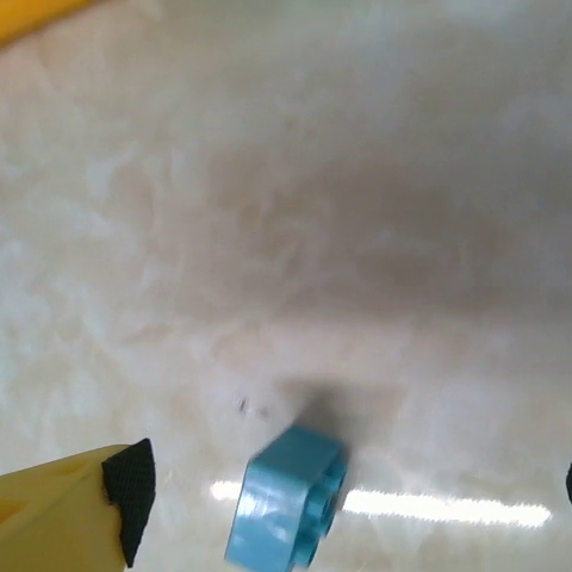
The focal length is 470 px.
Query: How much further along its pointing direction must the tool tip go to reach the level of the light blue lego at pixel 287,495? Reply in plain English.
Result: Moving straight along its axis, the tool tip reaches the level of the light blue lego at pixel 287,495 after 22mm.
Query: lateral offset of the light blue lego at pixel 287,495 from the gripper fingers? Reply in plain English.
Result: The left/right gap between the gripper fingers and the light blue lego at pixel 287,495 measures 19mm left.
